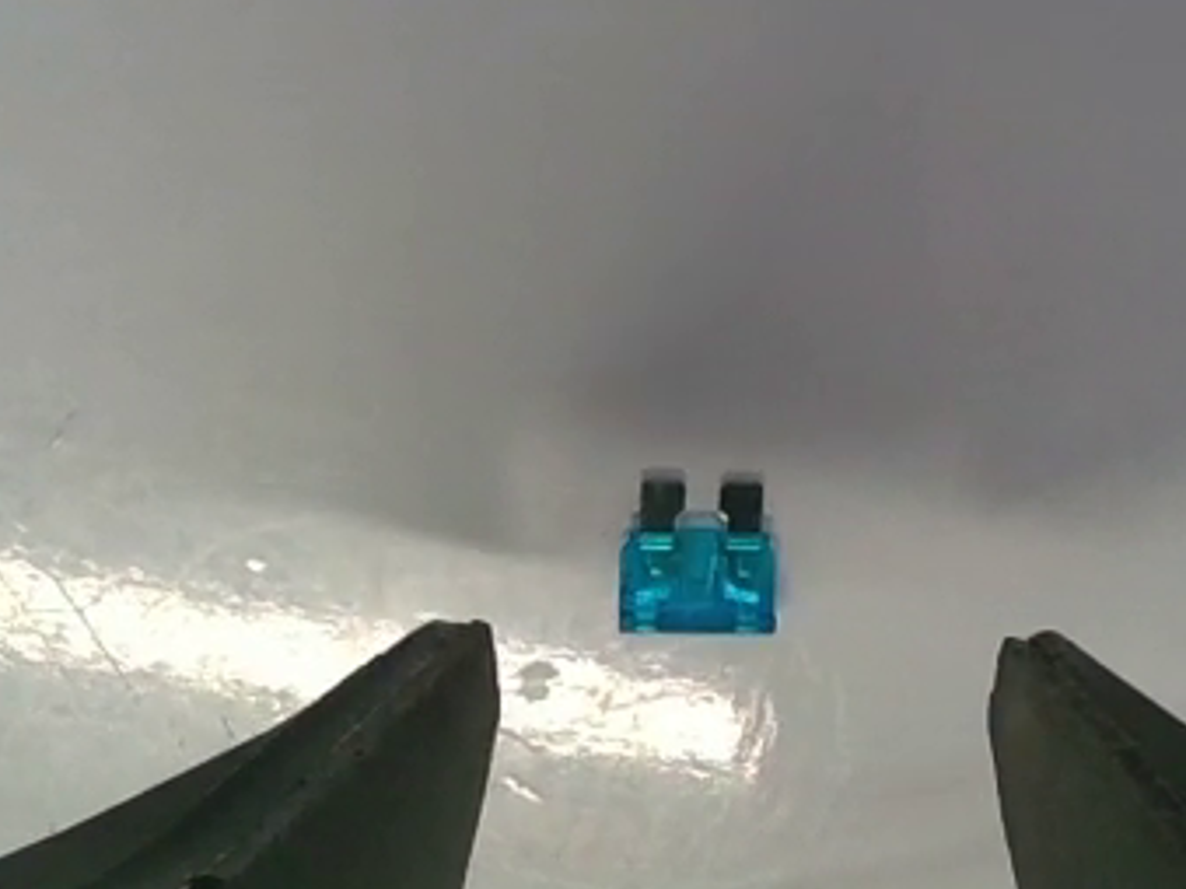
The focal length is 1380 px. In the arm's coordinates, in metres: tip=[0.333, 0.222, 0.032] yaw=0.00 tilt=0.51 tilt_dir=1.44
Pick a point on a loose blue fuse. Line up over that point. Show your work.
Loose blue fuse: at (697, 568)
Spot straight below the gripper: (713, 612)
Gap right in the picture ≈ -0.002 m
Gap up in the picture ≈ 0.005 m
Picture right, in the arm's axes = (cos(yaw), sin(yaw)) = (cos(0.00), sin(0.00)) = (1.000, 0.000)
Picture up, in the arm's axes = (-sin(yaw), cos(yaw)) = (0.000, 1.000)
Move = gap right · picture right + gap up · picture up = -0.002 · (1.000, 0.000) + 0.005 · (0.000, 1.000) = (-0.002, 0.005) m
Goal = tip + move = (0.333, 0.222) + (-0.002, 0.005) = (0.331, 0.227) m
Distance to move = √((-0.002)² + 0.005²) = 0.005 m
Already lined up (within 0.02 m)? 0.005 < 0.02, so yes
